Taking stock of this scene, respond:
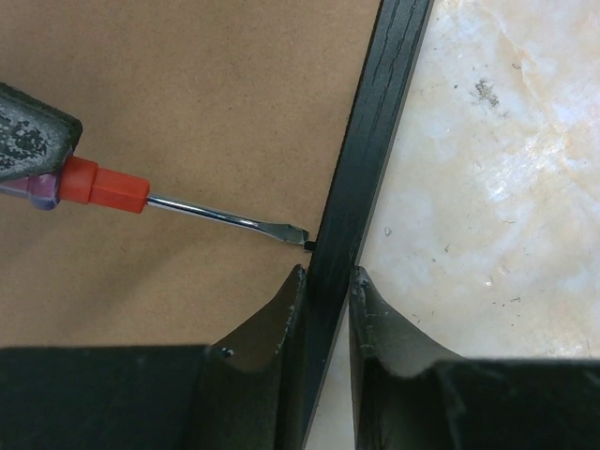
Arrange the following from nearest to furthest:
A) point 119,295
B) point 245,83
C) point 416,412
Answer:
point 416,412, point 245,83, point 119,295

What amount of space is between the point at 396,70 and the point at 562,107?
0.058 meters

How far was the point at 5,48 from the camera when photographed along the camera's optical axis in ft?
0.624

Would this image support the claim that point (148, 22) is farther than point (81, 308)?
No

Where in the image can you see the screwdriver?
[207,211]

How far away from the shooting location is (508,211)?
0.139 meters

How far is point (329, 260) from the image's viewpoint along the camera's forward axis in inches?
6.05

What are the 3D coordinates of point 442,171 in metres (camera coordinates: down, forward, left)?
(-0.020, 0.145, -0.052)

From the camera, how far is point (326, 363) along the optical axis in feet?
0.524

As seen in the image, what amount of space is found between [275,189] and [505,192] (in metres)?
0.085

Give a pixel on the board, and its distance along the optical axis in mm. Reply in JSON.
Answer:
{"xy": [207, 94], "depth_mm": 162}

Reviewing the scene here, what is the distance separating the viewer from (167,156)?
0.170 meters

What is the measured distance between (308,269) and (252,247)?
1.00 inches

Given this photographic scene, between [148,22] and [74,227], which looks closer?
[148,22]

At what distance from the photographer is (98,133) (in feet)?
0.588

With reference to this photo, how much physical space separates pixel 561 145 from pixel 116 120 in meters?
0.173

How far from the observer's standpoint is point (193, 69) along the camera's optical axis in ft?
0.536

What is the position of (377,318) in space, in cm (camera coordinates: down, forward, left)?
(2.2, 9.5, -1.8)

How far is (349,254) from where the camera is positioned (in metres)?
0.152
